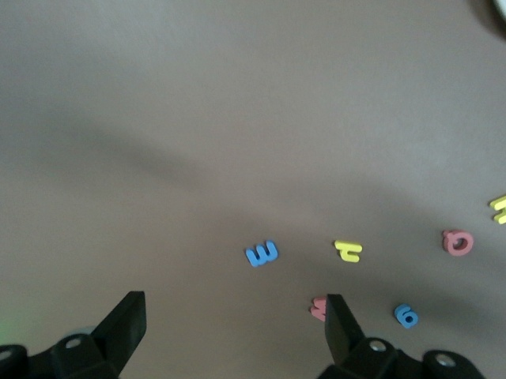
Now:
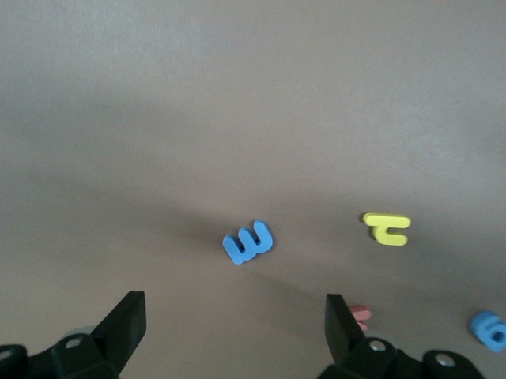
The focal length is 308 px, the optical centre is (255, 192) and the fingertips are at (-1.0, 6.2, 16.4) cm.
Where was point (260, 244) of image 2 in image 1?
[269, 255]
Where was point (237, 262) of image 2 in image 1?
[254, 265]
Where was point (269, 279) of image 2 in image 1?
[273, 278]
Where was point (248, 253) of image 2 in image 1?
[261, 260]
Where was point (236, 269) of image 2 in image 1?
[252, 270]
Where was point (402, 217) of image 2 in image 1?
[357, 245]
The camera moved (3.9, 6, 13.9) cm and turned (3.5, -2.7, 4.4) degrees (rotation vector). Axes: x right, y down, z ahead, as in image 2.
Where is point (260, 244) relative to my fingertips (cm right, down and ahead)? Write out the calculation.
Same point in image 1: (269, 255)
Lens distortion: small
With the camera's turn undone = (269, 255) rotated by (-3.5, 2.7, -4.4) degrees = (290, 273)
Shift in x = 290 − 260 = 30 px
Pixels from centre = 290 − 255 = 35 px
Depth = (focal length × move right − pixels from centre × move ahead) ÷ shift = (308 × 3.9 − 35 × 13.9) ÷ 30 = (1201.2 − 486.5) ÷ 30 = 714.7 ÷ 30 = 23.8 cm
Right of the camera = (x − centre x) × depth ÷ focal length = (260 − 255) × 23.8 ÷ 308 = 0.4 cm
Down from the camera = (y − centre y) × depth ÷ focal length = (244 − 192) × 23.8 ÷ 308 = 4.0 cm
Offset = (right, down, depth) − fingertips = (0.4, 4.0, 23.8) − (-1.0, 6.2, 16.4) = (1.4, -2.2, 7.4) cm
Is that point where the fingertips would close? no
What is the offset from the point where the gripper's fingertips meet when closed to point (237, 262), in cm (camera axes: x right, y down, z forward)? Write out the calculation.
Same point in image 1: (254, 265)
Lens distortion: small
With the camera's turn undone = (254, 265) rotated by (-3.5, 2.7, -4.4) degrees = (275, 285)
Shift in x = 275 − 237 = 38 px
Pixels from centre = 275 − 255 = 20 px
Depth = (focal length × move right − pixels from centre × move ahead) ÷ shift = (308 × 3.9 − 20 × 13.9) ÷ 38 = (1201.2 − 278) ÷ 38 = 923.2 ÷ 38 = 24.3 cm
Right of the camera = (x − centre x) × depth ÷ focal length = (237 − 255) × 24.3 ÷ 308 = -1.4 cm
Down from the camera = (y − centre y) × depth ÷ focal length = (262 − 192) × 24.3 ÷ 308 = 5.5 cm
Offset = (right, down, depth) − fingertips = (-1.4, 5.5, 24.3) − (-1.0, 6.2, 16.4) = (-0.4, -0.7, 7.9) cm
Is that point where the fingertips would close? no
